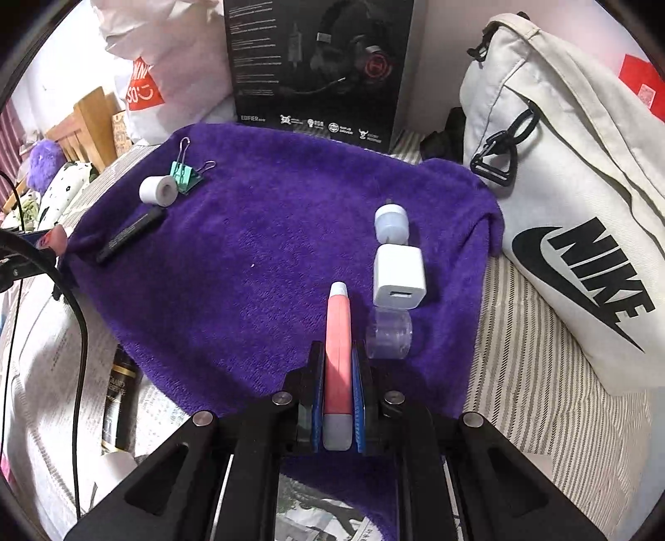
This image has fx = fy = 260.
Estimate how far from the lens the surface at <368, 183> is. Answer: 19.5 cm
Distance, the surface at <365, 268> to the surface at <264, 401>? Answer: 11.1 cm
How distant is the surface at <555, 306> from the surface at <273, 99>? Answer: 35.0 cm
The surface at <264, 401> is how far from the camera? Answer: 7.5 cm
